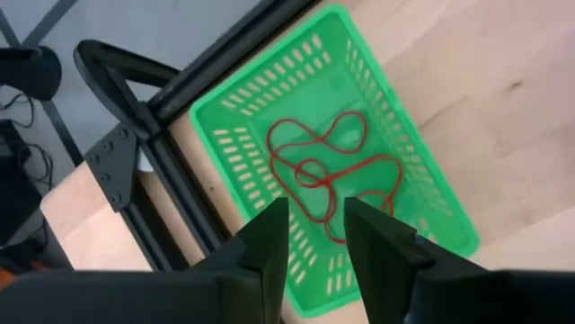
For the jaws to point directly at the green basket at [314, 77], the camera frame direction is up.
In the pointing direction, the distance still to close between the jaws and the green basket is 12.4 centimetres.
